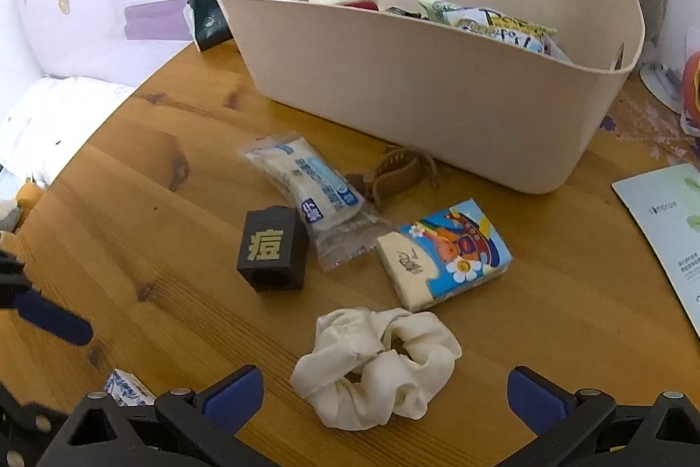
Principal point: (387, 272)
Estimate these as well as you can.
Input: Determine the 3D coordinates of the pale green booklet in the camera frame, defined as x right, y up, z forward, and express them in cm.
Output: 23.7, 2.2, 22.6
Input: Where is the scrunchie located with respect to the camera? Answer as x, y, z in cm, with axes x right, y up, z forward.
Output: -0.6, -3.9, 17.4
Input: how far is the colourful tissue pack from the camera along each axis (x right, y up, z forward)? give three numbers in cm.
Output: 3.1, 1.6, 21.0
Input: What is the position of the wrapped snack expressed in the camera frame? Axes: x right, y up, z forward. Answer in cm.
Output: -4.9, 6.0, 23.4
